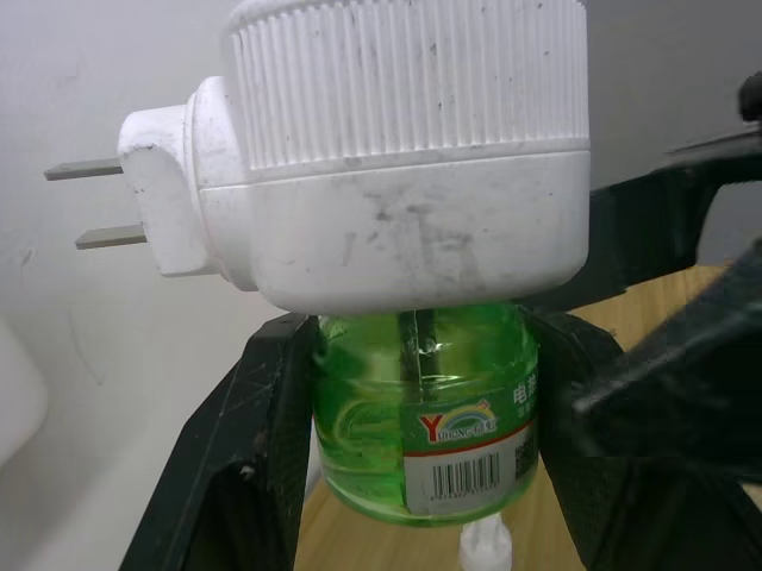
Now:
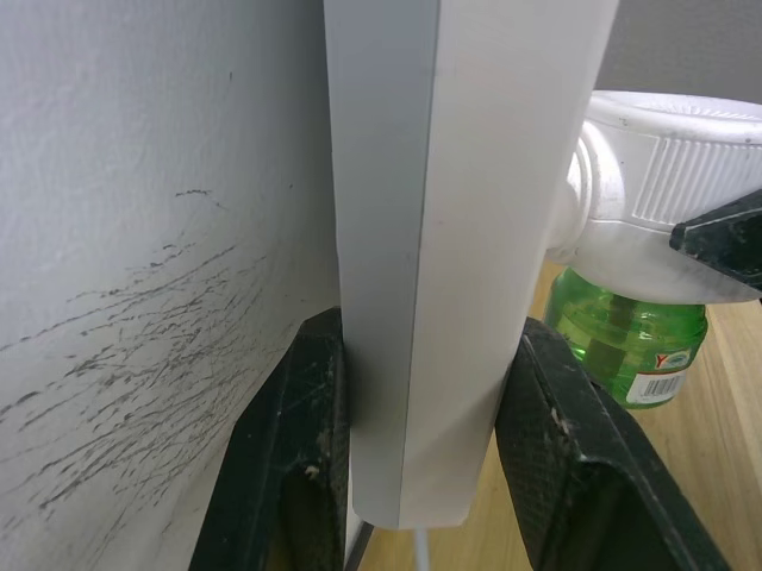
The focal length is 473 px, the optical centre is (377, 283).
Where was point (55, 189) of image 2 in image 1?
out of view
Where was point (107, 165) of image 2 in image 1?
out of view
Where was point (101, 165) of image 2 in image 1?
out of view
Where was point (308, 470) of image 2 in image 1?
on the gripper
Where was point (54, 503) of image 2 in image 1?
out of view
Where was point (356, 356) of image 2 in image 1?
moved
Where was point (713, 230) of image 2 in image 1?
moved
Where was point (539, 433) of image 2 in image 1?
on the gripper
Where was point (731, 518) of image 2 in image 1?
out of view
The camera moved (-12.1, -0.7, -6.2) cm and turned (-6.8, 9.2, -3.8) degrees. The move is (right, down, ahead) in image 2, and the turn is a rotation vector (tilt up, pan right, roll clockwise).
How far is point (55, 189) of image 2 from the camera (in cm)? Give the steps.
Match in image 1: out of view, so can't triangulate
Depth: about 5.8 cm
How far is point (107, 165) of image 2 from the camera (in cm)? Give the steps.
Match in image 1: out of view, so can't triangulate
Depth: about 6.2 cm
